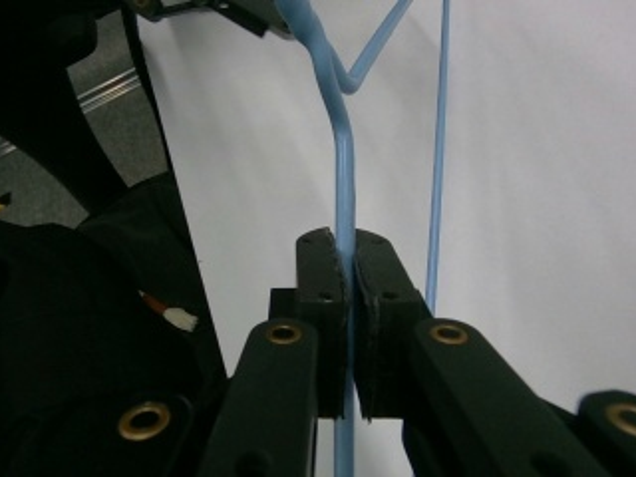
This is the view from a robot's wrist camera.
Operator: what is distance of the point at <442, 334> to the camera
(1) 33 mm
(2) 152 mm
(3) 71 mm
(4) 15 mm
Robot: (3) 71 mm
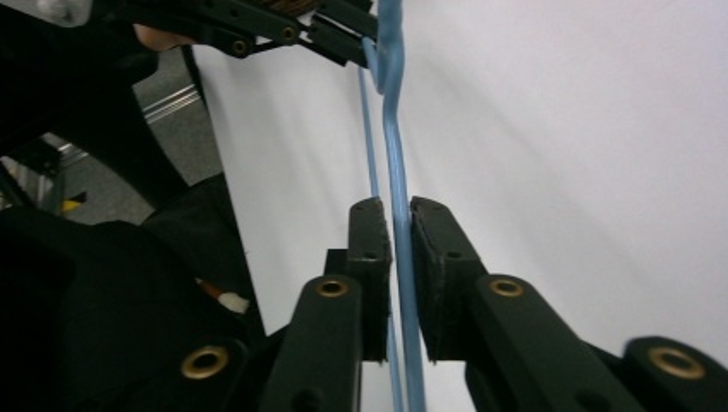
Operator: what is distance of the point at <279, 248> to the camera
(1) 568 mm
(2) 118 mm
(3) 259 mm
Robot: (3) 259 mm
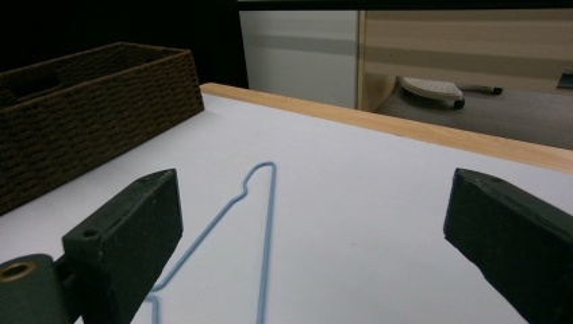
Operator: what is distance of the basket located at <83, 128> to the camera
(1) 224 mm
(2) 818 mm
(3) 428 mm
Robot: (3) 428 mm
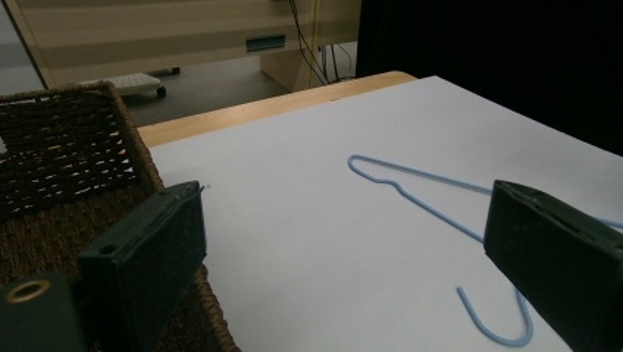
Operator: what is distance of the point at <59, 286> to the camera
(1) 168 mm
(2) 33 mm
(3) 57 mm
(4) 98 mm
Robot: (3) 57 mm
